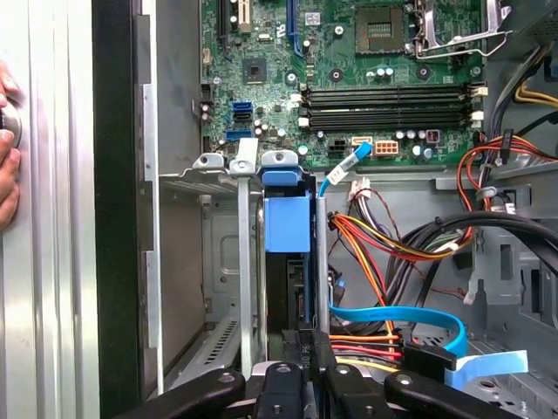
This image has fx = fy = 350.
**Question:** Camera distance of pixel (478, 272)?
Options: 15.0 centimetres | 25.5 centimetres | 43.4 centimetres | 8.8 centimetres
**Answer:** 25.5 centimetres

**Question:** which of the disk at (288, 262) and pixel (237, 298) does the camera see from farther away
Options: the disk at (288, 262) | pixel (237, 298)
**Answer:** pixel (237, 298)

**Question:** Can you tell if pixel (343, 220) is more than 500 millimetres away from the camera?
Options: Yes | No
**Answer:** No

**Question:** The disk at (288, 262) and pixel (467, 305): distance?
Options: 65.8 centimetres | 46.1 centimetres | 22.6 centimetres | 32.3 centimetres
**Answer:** 22.6 centimetres

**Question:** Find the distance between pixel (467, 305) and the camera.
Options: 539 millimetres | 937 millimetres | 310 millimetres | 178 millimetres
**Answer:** 310 millimetres

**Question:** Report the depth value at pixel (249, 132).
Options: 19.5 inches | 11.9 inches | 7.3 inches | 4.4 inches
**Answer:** 11.9 inches

